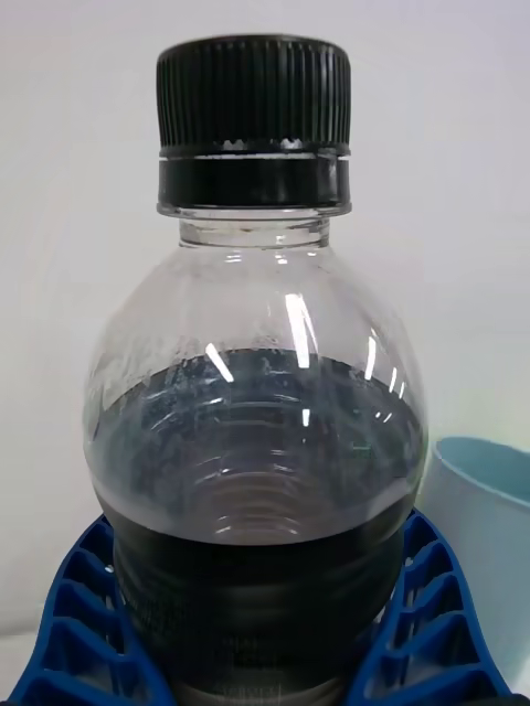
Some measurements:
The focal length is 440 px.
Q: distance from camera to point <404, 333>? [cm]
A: ~49.5 centimetres.
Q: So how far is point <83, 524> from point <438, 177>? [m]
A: ~0.507 metres.
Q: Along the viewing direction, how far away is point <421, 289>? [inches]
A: ~19.7 inches.
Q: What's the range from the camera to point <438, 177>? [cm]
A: ~46.9 centimetres.
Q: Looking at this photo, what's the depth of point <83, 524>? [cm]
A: ~40.2 centimetres.
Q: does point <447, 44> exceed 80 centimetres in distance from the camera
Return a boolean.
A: False
